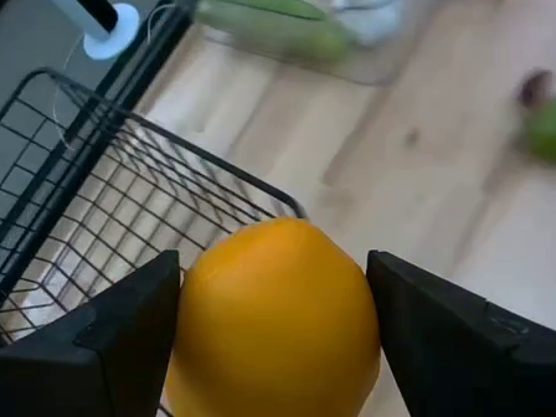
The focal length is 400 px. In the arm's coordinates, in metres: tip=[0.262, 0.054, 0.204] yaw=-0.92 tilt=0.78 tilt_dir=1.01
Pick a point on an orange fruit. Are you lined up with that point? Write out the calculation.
Orange fruit: pixel (274, 312)
Spot straight below the gripper: (275, 267)
Gap right in the image ≈ 0.005 m
Gap up in the image ≈ -0.014 m
Image right, in the arm's axes = (cos(yaw), sin(yaw)) = (cos(-0.92), sin(-0.92)) = (0.606, -0.796)
Image up, in the arm's axes = (-sin(yaw), cos(yaw)) = (0.796, 0.606)
Move = gap right × image right + gap up × image up = 0.005 × (0.606, -0.796) + (-0.014) × (0.796, 0.606) = (-0.008, -0.012) m
New position = tip + move = (0.262, 0.054) + (-0.008, -0.012) = (0.254, 0.042) m
Distance to move = √((-0.008)² + (-0.012)²) = 0.014 m
Lined up (within 0.02 m)? 0.014 < 0.02, so yes
